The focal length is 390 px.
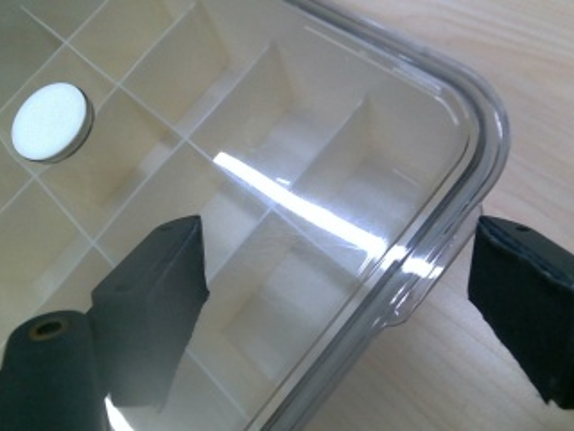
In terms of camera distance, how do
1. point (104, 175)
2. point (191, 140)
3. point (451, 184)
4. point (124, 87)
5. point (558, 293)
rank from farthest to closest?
point (104, 175) → point (124, 87) → point (191, 140) → point (451, 184) → point (558, 293)

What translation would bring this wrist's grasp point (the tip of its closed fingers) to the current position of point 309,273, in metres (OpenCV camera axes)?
(-0.002, 0.023, 0.083)

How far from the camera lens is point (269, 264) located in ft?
0.635

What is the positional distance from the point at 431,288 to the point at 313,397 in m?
0.096

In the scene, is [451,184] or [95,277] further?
[95,277]

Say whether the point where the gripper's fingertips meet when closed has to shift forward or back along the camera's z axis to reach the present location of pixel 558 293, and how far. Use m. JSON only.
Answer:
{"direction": "back", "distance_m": 0.045}

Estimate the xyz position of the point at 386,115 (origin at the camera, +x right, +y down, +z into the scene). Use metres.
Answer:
(0.043, -0.043, 0.166)

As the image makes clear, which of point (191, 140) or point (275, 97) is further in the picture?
point (275, 97)

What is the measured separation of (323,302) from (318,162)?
6.8cm

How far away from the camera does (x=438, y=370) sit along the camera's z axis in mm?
168

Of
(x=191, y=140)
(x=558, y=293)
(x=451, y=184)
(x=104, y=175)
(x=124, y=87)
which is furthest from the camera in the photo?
(x=104, y=175)

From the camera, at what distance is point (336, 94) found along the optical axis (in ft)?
0.602

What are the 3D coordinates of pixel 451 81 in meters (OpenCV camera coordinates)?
(0.053, -0.043, 0.123)

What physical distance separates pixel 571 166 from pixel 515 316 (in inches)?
5.67

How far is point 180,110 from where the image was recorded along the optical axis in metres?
0.242

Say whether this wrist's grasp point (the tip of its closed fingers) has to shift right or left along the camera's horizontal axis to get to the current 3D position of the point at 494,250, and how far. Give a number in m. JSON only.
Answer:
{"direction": "right", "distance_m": 0.032}

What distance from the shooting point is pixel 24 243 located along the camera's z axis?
0.216 metres

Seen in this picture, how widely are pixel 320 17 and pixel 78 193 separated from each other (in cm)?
16.0

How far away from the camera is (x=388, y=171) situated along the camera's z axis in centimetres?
19.9

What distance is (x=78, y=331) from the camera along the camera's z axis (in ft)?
0.209

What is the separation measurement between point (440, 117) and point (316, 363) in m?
0.095

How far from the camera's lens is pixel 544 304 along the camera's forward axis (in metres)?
0.070

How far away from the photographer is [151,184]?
0.606ft

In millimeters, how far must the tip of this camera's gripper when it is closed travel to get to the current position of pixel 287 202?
55

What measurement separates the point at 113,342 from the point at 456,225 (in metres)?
0.092

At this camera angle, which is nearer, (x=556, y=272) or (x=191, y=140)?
(x=556, y=272)

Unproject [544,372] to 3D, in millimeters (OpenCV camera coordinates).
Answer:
(48, 30, 71)
